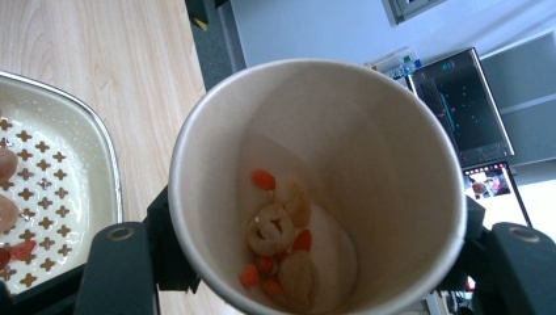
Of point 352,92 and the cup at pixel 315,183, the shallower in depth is point 352,92.
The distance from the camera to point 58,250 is 18 cm.
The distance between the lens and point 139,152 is 36 cm.
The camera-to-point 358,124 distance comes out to 10 cm.
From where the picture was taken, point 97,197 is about 20 cm away.
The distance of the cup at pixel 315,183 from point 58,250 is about 17 cm.
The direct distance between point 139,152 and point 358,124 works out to 33 cm.
